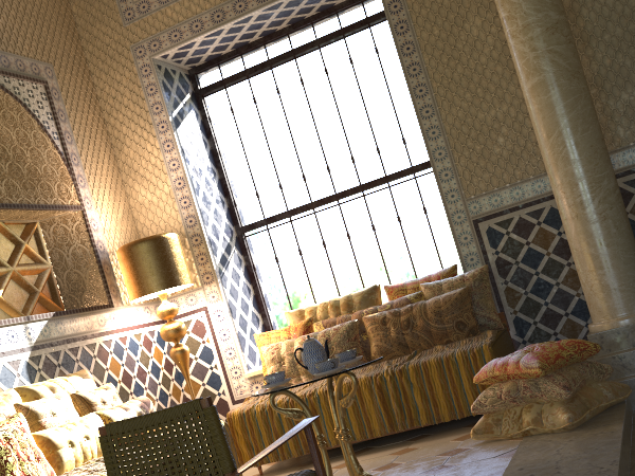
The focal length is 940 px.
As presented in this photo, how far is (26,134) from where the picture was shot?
32.5 ft

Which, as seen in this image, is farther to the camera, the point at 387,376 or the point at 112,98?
the point at 112,98

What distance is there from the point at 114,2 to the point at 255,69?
1.88m

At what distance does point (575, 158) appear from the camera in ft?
29.3

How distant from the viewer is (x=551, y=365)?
7.58 meters

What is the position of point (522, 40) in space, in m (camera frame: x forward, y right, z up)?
(9.11, 1.90, 1.83)

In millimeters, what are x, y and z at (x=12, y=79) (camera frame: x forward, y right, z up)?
(9998, -3255, 1682)

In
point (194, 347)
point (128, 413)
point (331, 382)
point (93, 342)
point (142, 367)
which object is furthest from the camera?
point (194, 347)

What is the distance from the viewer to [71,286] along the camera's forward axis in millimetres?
10104

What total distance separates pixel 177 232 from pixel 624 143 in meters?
5.08

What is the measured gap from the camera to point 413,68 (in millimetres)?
10349

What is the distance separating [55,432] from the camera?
759cm

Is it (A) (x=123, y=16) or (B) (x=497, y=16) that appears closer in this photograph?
(B) (x=497, y=16)

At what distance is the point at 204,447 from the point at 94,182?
23.9 feet

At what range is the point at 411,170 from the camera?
11.3 metres

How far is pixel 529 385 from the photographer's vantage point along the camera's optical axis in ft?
25.0

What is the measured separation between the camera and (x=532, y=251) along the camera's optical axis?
9969 millimetres

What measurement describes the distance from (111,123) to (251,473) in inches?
182

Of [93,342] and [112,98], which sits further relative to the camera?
[112,98]

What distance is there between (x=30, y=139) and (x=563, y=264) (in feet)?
18.9

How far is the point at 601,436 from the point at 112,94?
23.9 ft

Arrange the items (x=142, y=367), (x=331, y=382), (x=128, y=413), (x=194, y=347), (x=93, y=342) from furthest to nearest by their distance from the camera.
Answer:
(x=194, y=347) > (x=142, y=367) > (x=93, y=342) > (x=128, y=413) > (x=331, y=382)

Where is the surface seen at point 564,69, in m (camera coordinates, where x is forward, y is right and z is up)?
(8.99, 2.27, 1.54)
